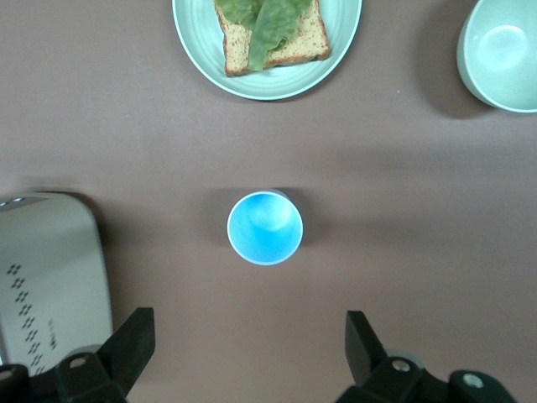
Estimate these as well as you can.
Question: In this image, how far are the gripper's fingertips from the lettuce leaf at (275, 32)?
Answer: 28.9 cm.

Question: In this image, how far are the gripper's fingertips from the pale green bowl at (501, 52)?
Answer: 39.3 cm.

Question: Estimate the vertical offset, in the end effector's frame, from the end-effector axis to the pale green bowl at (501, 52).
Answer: Up: 21.1 cm.

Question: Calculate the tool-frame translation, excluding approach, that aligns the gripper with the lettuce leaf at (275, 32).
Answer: Right: 1.5 cm, up: 22.2 cm.

